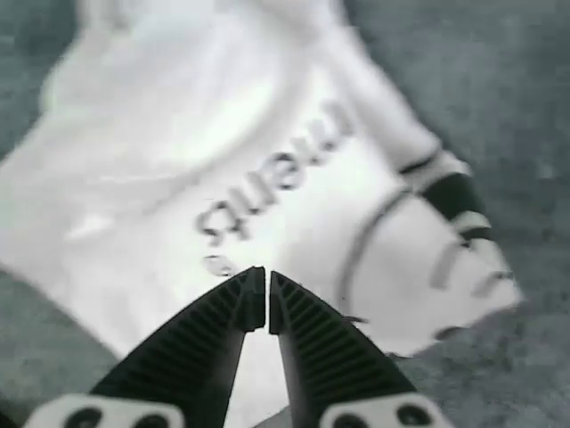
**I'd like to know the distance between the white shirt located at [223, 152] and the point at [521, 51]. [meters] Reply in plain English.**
The point at [521, 51] lies at a distance from the white shirt located at [223, 152] of about 0.116 m.

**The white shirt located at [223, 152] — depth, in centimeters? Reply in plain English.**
The white shirt located at [223, 152] lies at roughly 15.8 cm from the camera.

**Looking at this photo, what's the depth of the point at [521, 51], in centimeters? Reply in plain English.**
In camera coordinates, the point at [521, 51] has a depth of 14.6 cm.

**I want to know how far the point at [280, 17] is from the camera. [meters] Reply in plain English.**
The range from the camera to the point at [280, 17] is 0.136 m.

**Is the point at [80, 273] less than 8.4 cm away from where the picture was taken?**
no

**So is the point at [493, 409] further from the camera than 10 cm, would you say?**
yes

